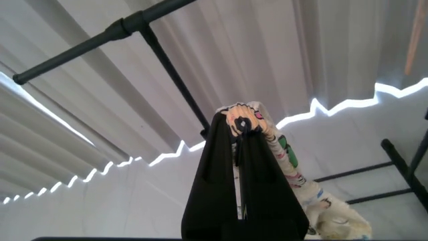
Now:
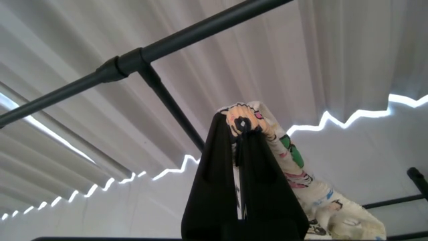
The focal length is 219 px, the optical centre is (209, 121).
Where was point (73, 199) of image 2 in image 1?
[72, 184]
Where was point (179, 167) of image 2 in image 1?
[175, 151]
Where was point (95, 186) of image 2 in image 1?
[95, 170]
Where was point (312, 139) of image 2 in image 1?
[303, 127]
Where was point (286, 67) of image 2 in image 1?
[277, 54]
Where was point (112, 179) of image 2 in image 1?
[111, 163]
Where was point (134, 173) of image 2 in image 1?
[131, 157]
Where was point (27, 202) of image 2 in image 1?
[26, 188]
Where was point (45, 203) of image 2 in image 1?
[45, 189]
